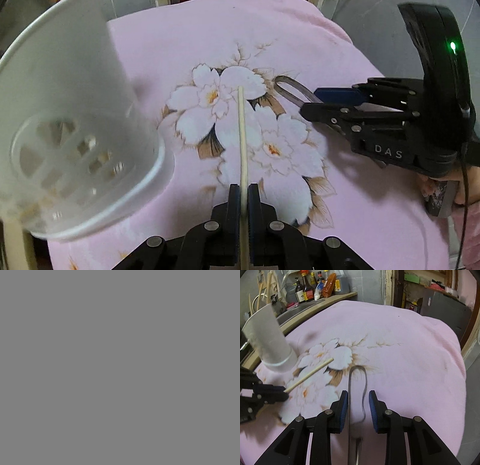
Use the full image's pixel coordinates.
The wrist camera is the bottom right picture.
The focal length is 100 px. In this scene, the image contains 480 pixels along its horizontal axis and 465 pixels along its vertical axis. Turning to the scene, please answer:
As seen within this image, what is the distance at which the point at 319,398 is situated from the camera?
0.120 metres

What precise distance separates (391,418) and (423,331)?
0.223 metres

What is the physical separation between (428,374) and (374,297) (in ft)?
2.136

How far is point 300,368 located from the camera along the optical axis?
0.498 ft

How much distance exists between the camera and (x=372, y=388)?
127mm

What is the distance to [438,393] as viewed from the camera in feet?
0.351

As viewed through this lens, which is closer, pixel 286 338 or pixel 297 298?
pixel 286 338

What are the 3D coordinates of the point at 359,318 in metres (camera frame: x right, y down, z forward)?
(-0.001, -0.130, 0.241)

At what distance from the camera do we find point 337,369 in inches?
5.80

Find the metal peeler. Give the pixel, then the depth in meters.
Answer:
(357, 389), 0.128 meters

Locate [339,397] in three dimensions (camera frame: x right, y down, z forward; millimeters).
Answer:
(-27, 39, 121)

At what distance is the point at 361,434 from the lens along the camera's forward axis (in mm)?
91

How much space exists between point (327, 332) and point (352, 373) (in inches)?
5.31

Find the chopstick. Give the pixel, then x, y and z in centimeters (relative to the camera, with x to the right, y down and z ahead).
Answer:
(310, 374), at (-7.9, 1.2, 14.2)

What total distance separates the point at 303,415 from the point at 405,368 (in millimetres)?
163

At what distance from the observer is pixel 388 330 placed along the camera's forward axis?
0.202 m

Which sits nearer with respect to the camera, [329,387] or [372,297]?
[329,387]

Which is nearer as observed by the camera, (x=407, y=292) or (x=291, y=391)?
(x=291, y=391)

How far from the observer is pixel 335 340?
0.627ft
